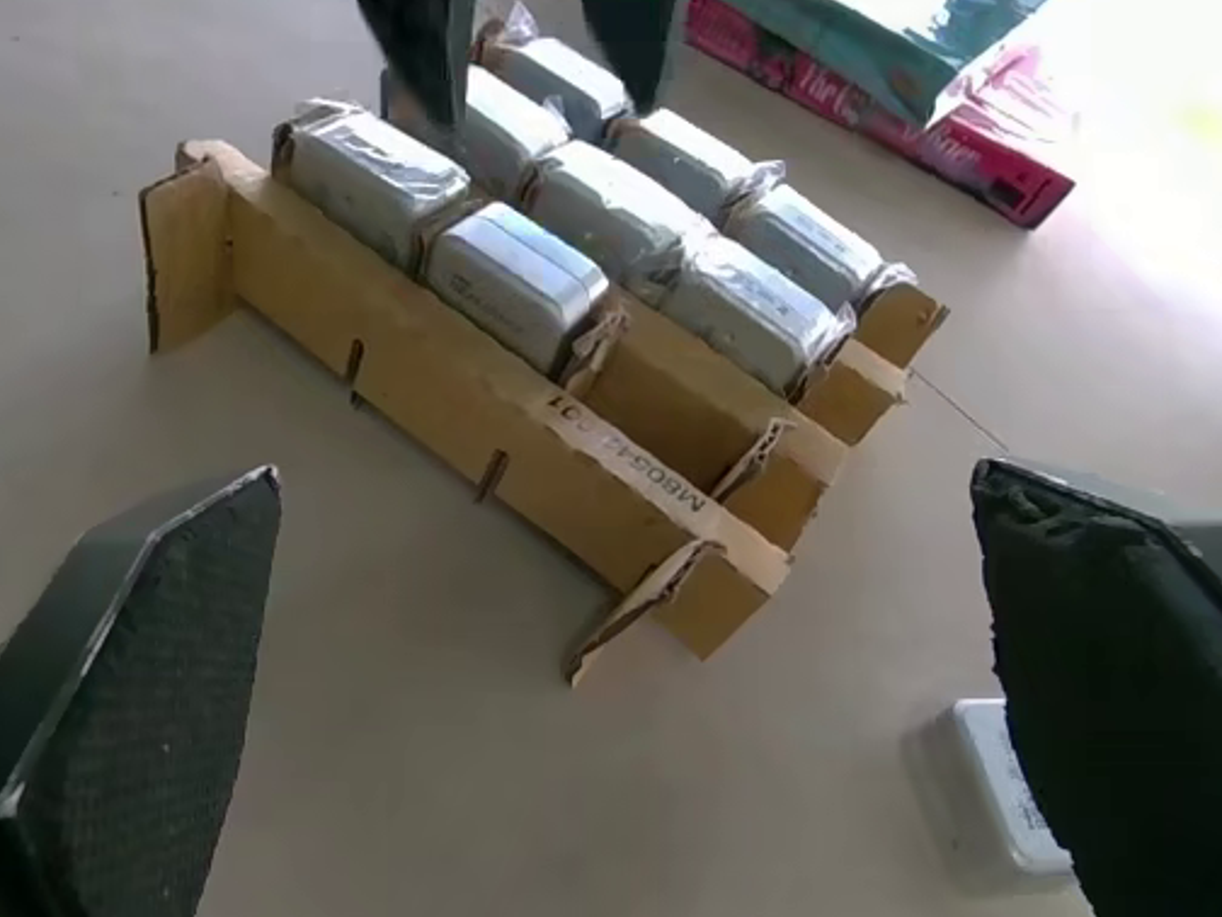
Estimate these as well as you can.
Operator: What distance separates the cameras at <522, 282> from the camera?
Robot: 23.4 cm.
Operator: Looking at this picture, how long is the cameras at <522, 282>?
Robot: 4.6 cm.
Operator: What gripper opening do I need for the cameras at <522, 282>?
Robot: 3.0 cm.
